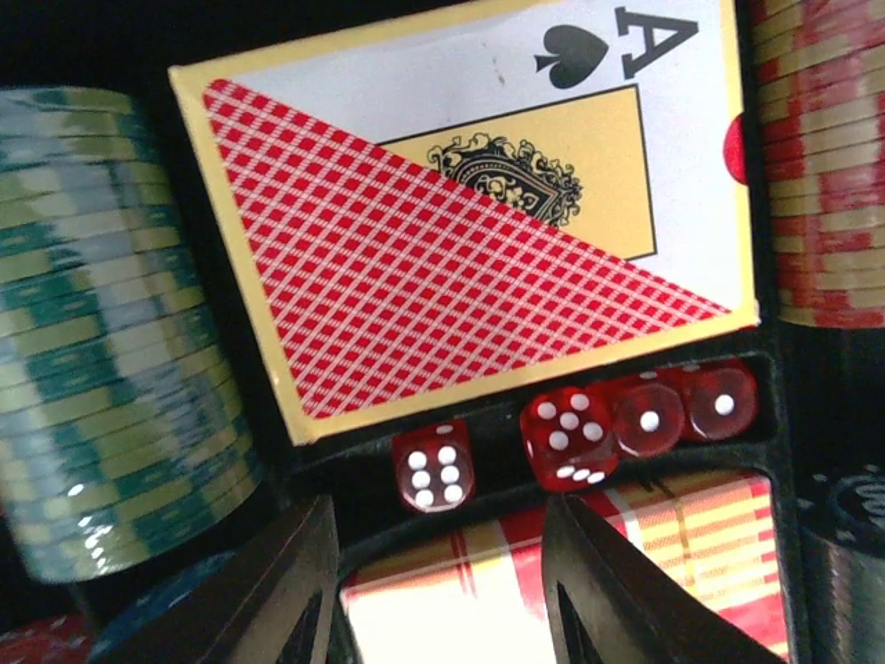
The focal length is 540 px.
object width the red die located at [432, 455]	1.5 cm
measured depth of the red die located at [432, 455]	10.6 cm
